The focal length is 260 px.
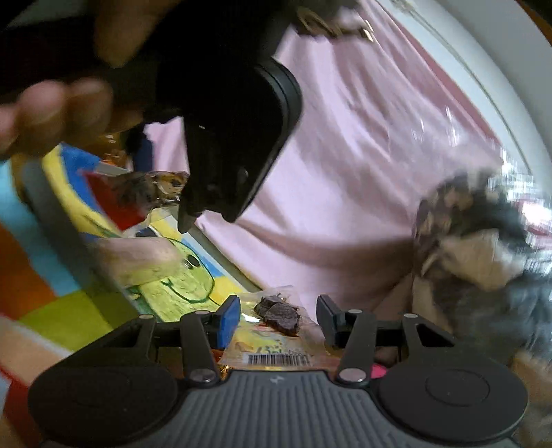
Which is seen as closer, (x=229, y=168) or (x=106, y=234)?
(x=229, y=168)

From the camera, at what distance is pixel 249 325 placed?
133 millimetres

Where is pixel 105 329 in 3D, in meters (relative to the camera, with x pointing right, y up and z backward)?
(-0.118, -0.061, -0.137)

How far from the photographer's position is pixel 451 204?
29.5 cm

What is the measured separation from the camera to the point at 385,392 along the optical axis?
0.046 meters

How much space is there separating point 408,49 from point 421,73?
0.089m

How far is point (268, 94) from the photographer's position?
0.082 m

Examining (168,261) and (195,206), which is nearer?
(195,206)

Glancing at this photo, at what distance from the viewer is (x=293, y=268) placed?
0.430 metres

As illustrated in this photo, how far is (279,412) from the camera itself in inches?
1.68

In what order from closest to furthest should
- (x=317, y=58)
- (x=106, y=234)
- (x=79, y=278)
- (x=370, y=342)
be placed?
(x=370, y=342), (x=79, y=278), (x=106, y=234), (x=317, y=58)

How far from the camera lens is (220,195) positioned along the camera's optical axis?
0.132 metres

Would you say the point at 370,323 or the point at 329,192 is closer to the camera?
the point at 370,323

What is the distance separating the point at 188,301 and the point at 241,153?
0.205 metres

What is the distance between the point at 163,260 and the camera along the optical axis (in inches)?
9.27

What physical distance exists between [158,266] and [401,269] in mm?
471

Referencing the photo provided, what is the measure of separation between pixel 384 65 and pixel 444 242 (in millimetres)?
471

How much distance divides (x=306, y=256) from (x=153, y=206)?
319 millimetres

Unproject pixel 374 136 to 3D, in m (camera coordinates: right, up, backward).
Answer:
(0.215, 0.232, -0.512)

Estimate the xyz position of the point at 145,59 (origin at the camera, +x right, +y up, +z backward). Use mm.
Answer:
(-53, 72, -72)

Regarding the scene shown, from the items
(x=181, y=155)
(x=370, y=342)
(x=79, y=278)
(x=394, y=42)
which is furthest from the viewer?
(x=394, y=42)

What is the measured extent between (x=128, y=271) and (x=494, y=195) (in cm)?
41.9

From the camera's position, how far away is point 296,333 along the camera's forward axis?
5.10 inches
